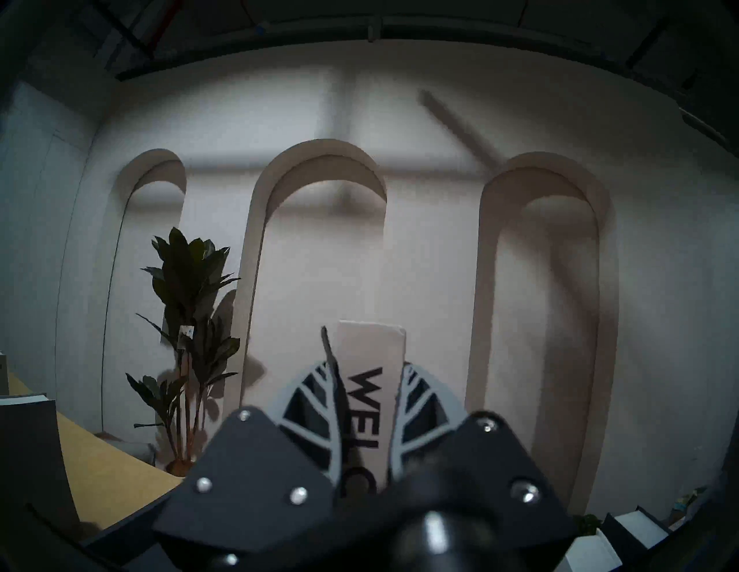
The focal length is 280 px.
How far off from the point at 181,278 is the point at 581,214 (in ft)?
7.398

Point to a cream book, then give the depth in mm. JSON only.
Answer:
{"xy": [369, 357], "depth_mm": 121}

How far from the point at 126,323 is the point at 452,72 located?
2797 millimetres

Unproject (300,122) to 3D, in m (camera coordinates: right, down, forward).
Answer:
(-0.393, -1.006, 1.626)

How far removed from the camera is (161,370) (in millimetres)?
1583

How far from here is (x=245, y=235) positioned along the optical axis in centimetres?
159.6

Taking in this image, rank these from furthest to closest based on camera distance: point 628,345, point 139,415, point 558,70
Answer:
point 139,415, point 558,70, point 628,345

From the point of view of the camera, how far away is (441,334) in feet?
4.559

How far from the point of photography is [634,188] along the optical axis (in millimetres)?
1323

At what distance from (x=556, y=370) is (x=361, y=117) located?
183.2cm

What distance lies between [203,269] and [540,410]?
1.966m

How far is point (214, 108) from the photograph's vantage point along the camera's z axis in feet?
5.677

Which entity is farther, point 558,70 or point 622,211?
point 558,70

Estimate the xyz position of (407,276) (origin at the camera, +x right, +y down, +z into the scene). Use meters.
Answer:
(0.214, -0.057, 1.445)

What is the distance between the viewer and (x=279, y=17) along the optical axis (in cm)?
295.1

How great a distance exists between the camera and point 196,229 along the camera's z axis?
1.634 metres

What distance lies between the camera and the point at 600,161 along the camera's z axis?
1.369 meters
